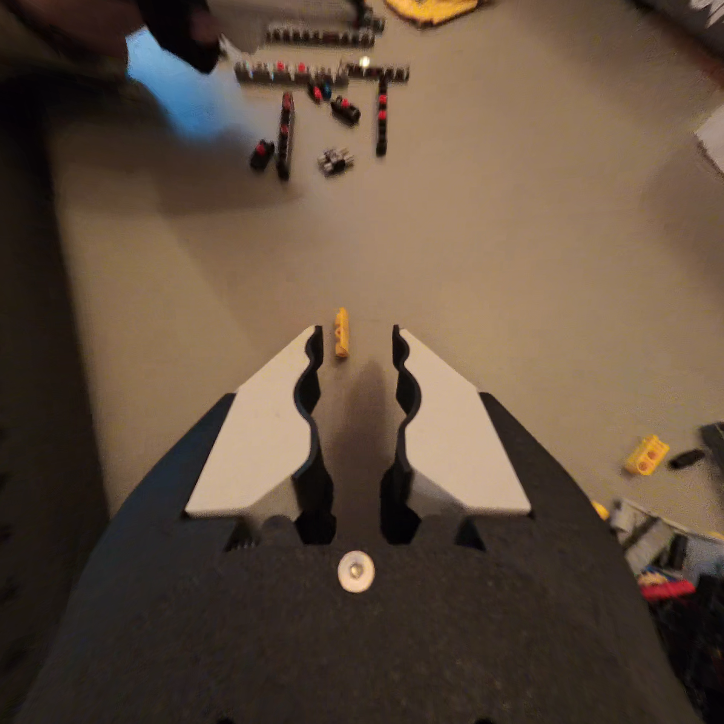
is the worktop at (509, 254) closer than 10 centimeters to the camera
no
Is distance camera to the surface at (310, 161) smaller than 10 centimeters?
no
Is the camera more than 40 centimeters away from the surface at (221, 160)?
no
